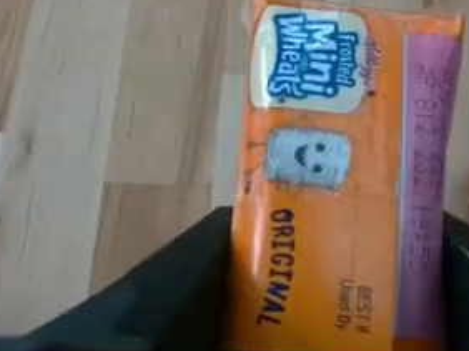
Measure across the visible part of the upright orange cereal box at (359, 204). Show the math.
Physical span: about 3.4 cm
Opposite edges: (237, 194), (441, 212)
Apparent span = sqrt((441 - 237)^2 + (212 - 194)^2) = 205 px
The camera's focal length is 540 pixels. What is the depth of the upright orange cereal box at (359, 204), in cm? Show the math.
Distance from the camera = focal length * physical span / apparent span = 540 * 3.4 / 205 = 9.0 cm
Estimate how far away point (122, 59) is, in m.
0.235
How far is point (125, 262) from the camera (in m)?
0.207
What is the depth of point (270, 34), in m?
0.097
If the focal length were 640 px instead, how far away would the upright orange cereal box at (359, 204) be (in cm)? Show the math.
Distance from the camera = focal length * physical span / apparent span = 640 * 3.4 / 205 = 10.6 cm
